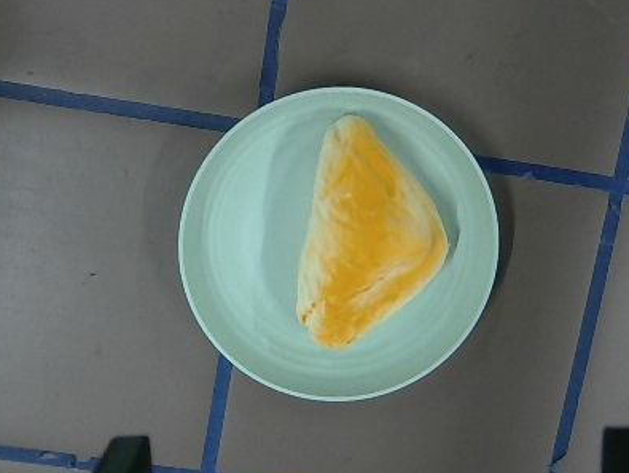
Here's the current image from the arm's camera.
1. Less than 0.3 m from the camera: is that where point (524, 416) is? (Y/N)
N
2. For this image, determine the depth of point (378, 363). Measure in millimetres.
Approximately 486 mm
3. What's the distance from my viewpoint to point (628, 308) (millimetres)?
Approximately 498 mm
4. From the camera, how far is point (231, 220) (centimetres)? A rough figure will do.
Approximately 46 cm
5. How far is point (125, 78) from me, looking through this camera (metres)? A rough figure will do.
Approximately 0.45 m
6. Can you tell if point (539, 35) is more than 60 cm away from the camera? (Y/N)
N
